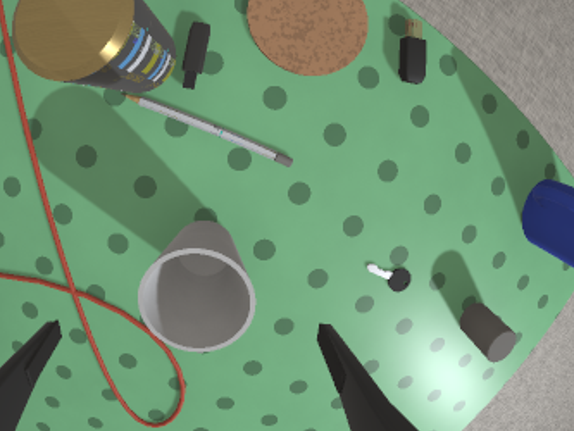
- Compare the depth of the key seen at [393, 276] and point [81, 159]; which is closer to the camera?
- That's point [81, 159].
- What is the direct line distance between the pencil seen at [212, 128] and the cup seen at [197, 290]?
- They're about 11.6 centimetres apart.
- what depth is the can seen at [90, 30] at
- 11.6 centimetres, roughly.
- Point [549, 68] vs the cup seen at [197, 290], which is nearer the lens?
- The cup seen at [197, 290] is nearer the lens.
